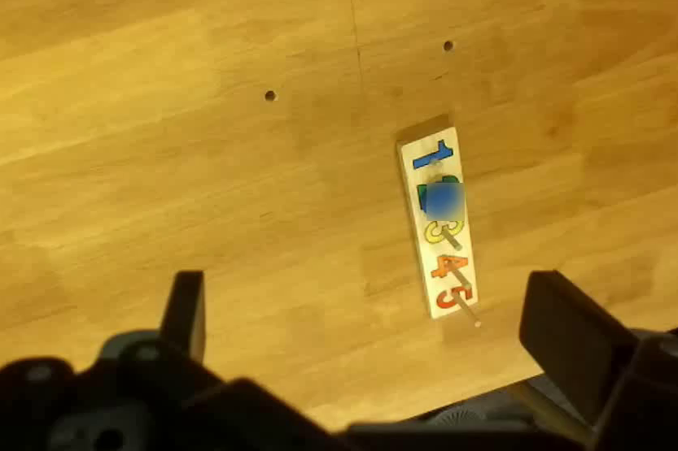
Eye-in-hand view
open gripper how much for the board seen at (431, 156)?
2.3 inches

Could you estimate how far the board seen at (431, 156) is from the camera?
22.0 inches

